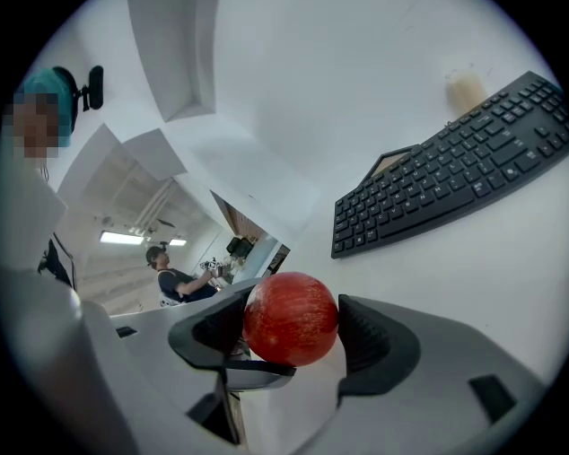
> The surface at x=356, y=120 is how far from the camera? [centimetres]
24.0 cm
> How far does the surface at x=191, y=259 sit from the apple near x=291, y=319? [centimetres]
629.6 cm
> Which of the surface at x=205, y=137 and the surface at x=370, y=192 is at the front, depth-wise?
The surface at x=370, y=192
> From where this photo was taken, how far away is the apple near x=291, y=319? [centimetres]
7.0 cm
> Distance of the surface at x=356, y=120 relative to the surface at x=345, y=157? [centimetres]
11.3 cm
